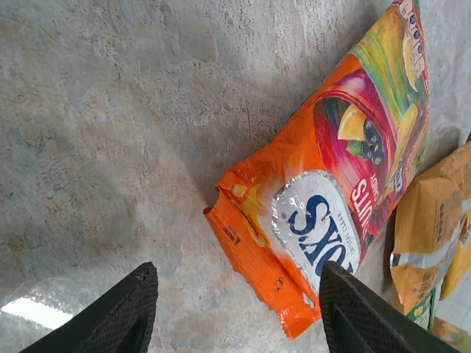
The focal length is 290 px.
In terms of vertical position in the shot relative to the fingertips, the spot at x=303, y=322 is further down.
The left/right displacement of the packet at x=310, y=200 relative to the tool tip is 1.1 in right.
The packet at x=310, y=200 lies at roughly 4.6 in from the camera.
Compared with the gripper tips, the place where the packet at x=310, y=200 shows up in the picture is higher.
